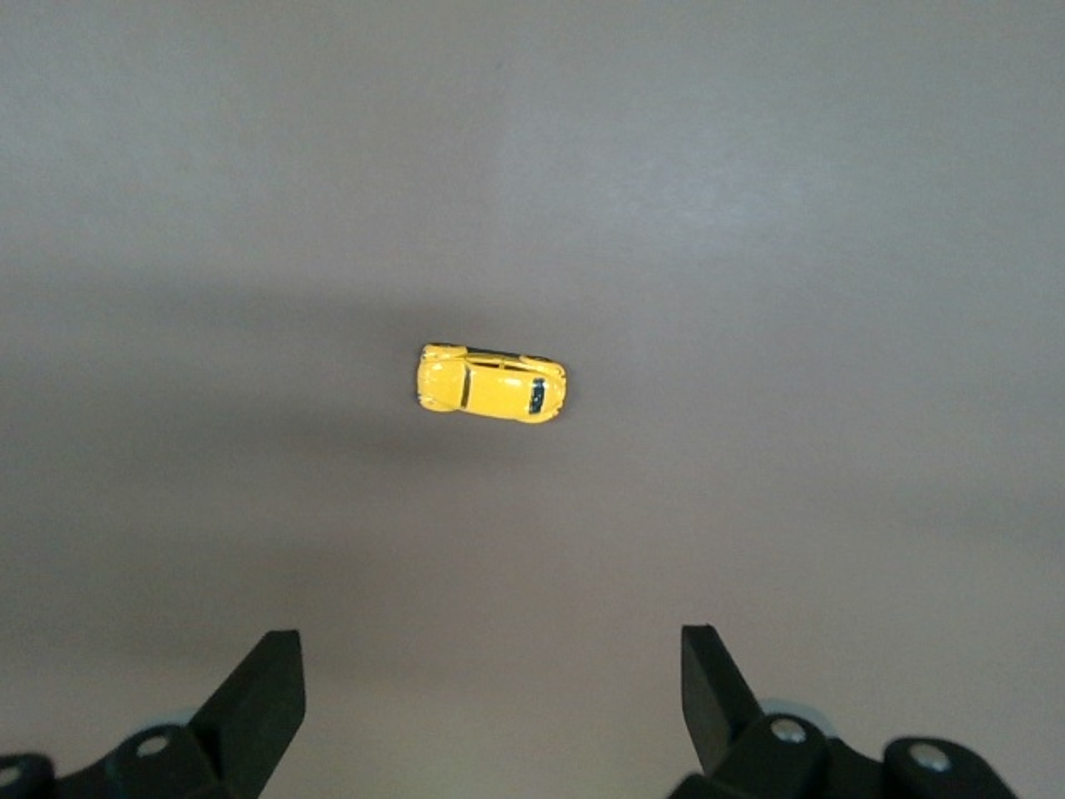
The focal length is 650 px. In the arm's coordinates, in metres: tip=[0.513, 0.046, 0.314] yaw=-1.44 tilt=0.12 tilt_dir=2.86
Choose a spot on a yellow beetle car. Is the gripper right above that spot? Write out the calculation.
Yellow beetle car: pixel (516, 387)
Spot straight below the gripper: (536, 396)
Error right in the picture ≈ -0.013 m
Error up in the picture ≈ 0.008 m
Picture right, in the arm's axes = (cos(yaw), sin(yaw)) = (cos(-1.44), sin(-1.44)) = (0.130, -0.991)
Picture up, in the arm's axes = (-sin(yaw), cos(yaw)) = (0.991, 0.130)
Move = error right * picture right + error up * picture up = -0.013 * (0.130, -0.991) + 0.008 * (0.991, 0.130) = (0.006, 0.014) m
New position = tip + move = (0.513, 0.046) + (0.006, 0.014) = (0.519, 0.060) m
Length of the move = sqrt(0.006^2 + 0.014^2) = 0.015 m
Lined up (within 0.02 m)? 0.015 < 0.02, so yes
